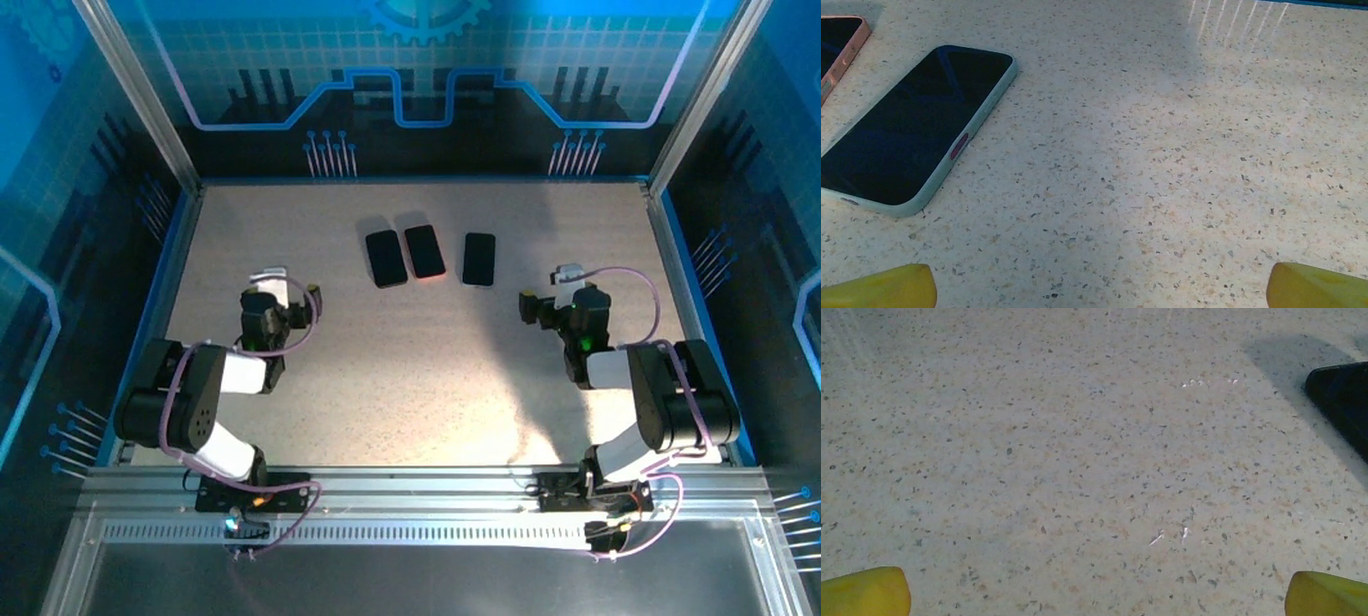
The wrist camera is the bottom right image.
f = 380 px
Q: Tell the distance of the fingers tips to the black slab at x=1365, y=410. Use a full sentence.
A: Distance from the claw tips to the black slab at x=1365, y=410 is estimated at 24 centimeters.
